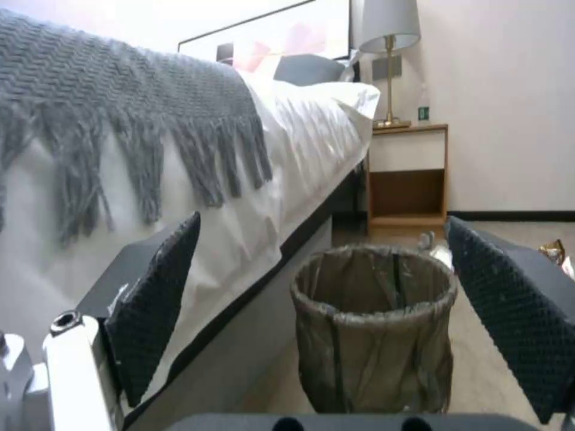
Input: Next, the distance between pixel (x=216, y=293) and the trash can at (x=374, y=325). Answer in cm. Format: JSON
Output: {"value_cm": 22.3}
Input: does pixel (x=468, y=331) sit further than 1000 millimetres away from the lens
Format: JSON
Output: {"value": false}
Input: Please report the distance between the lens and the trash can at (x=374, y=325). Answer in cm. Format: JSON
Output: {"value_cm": 33.8}
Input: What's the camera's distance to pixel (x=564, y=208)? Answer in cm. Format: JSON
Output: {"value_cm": 146.4}
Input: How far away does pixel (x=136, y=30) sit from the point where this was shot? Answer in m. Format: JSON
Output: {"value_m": 2.266}
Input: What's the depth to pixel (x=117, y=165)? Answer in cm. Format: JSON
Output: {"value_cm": 27.6}
